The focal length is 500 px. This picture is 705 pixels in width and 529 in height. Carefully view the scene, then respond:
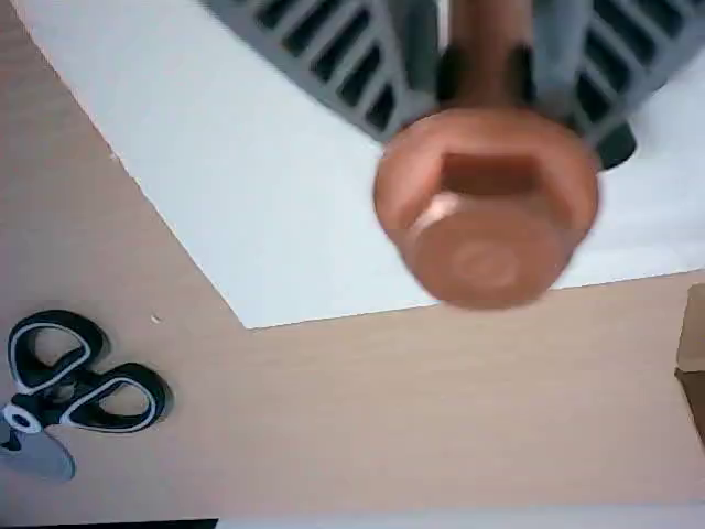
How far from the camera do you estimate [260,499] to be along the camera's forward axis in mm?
308

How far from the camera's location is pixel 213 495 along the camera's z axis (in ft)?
1.006

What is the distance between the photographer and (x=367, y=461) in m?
0.301

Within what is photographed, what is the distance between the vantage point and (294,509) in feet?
1.022

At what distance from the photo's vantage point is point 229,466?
30.3 centimetres

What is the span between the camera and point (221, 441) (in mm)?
300

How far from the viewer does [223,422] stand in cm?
29.7

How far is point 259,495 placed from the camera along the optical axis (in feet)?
1.008

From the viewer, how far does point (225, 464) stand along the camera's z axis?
0.302 meters
